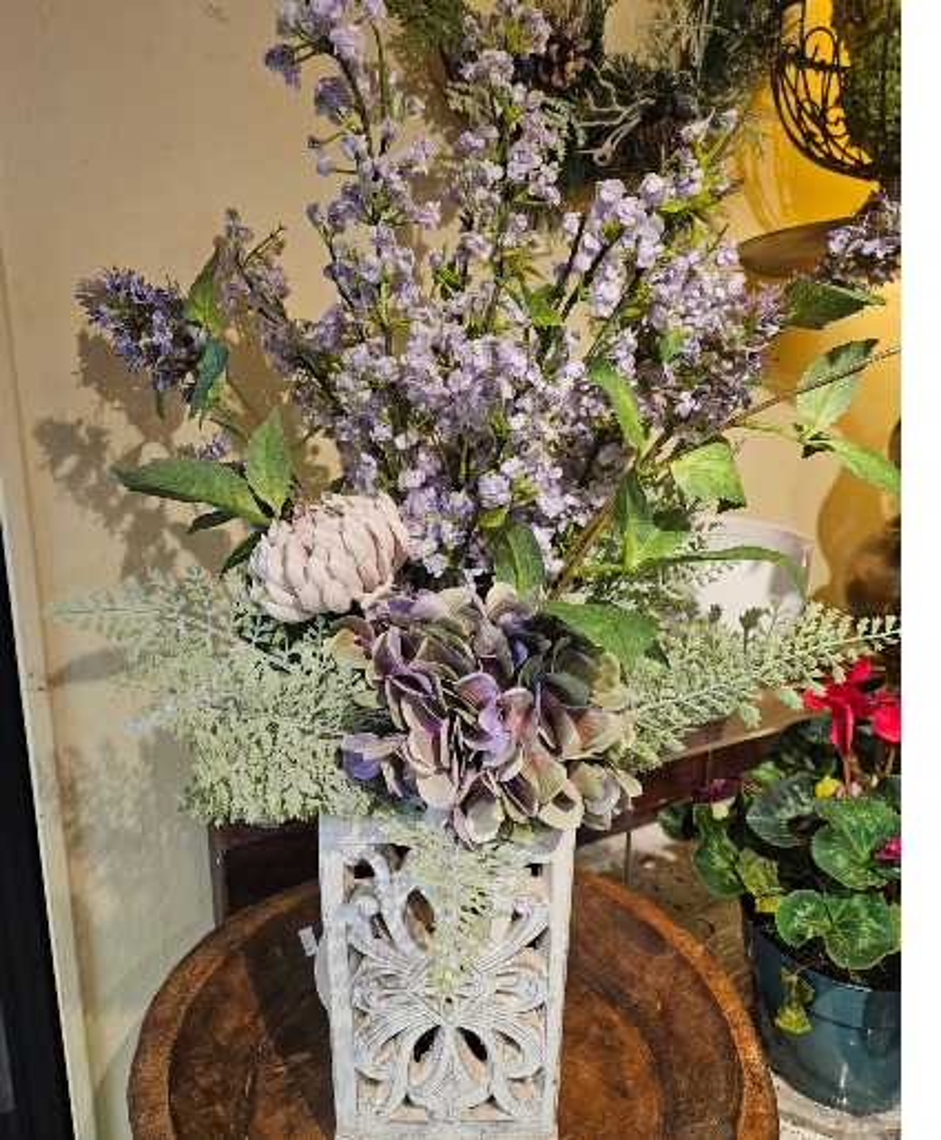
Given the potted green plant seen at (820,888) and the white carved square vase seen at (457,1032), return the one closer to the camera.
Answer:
The white carved square vase.
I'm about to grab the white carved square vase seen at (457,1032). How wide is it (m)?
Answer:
Roughly 0.144 m.
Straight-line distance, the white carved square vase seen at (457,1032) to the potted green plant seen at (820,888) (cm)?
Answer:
Roughly 28.4 cm.
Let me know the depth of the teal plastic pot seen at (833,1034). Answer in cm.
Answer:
Roughly 102.2 cm.
